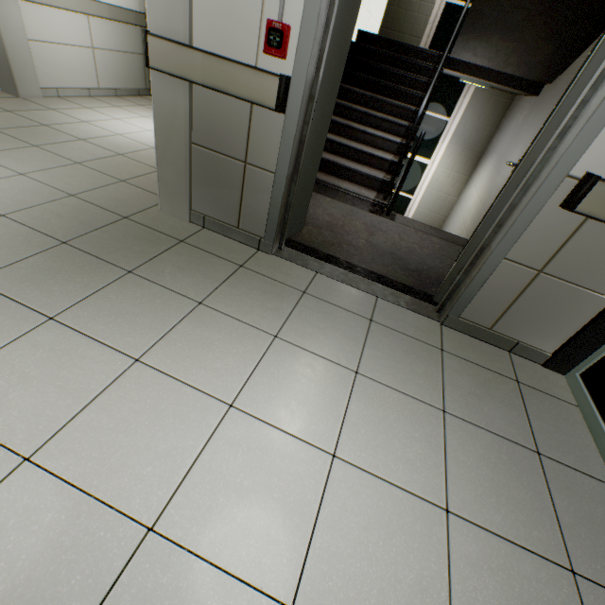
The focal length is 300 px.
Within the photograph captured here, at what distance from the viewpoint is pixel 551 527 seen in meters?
1.29

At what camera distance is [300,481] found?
119 centimetres

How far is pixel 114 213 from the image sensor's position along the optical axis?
2342mm

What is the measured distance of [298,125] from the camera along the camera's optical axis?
1.85m

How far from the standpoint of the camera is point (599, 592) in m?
1.14

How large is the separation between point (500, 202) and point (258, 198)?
1607 mm

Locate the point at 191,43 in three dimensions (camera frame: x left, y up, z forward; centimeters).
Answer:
(66, 153, 179)

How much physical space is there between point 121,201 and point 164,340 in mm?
1601

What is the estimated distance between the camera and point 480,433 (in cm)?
157

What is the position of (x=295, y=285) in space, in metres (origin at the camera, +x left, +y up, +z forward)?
(0.05, 0.12, 2.17)

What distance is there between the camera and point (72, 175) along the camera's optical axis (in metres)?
2.64

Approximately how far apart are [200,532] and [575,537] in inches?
60.3

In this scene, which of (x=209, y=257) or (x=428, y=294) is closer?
(x=209, y=257)

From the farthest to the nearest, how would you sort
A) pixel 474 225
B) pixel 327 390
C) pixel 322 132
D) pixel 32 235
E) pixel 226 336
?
1. pixel 474 225
2. pixel 322 132
3. pixel 32 235
4. pixel 226 336
5. pixel 327 390

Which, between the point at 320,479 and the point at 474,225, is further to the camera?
the point at 474,225

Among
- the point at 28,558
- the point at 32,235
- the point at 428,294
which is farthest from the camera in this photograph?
the point at 428,294

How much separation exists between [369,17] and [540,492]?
686 cm

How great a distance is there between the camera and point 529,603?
3.50ft

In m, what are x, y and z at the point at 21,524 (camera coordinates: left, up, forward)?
(0.85, -0.67, 0.92)

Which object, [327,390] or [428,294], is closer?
[327,390]

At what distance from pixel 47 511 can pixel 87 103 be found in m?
5.40

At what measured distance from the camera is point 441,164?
6.98m

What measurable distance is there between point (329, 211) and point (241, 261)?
155 cm
